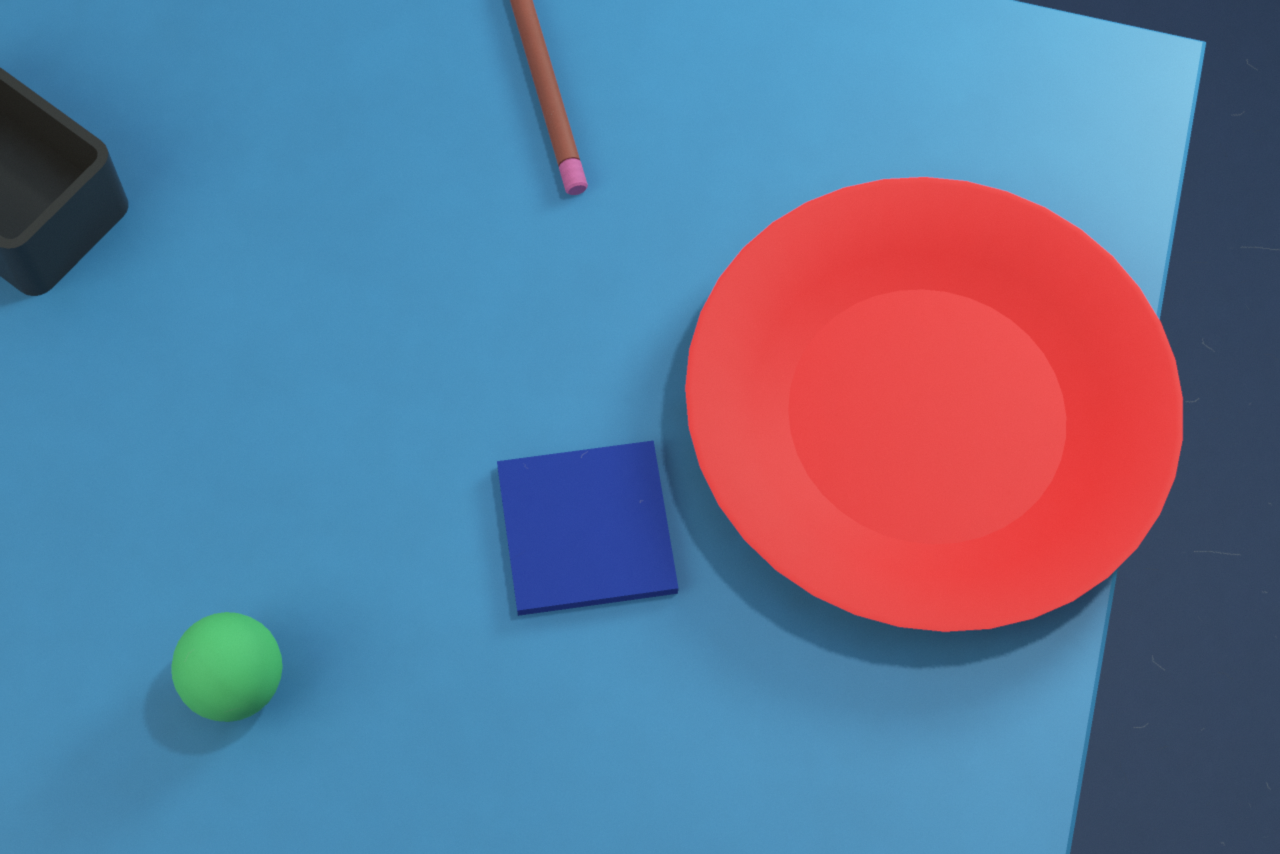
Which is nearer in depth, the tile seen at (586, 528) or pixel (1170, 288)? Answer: The tile seen at (586, 528)
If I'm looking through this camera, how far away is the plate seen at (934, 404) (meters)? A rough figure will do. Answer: 0.91 m
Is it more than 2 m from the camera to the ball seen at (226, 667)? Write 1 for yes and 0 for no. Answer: 0
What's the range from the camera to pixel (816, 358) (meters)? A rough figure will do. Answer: 0.92 m
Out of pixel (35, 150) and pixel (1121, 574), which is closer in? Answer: Pixel (35, 150)
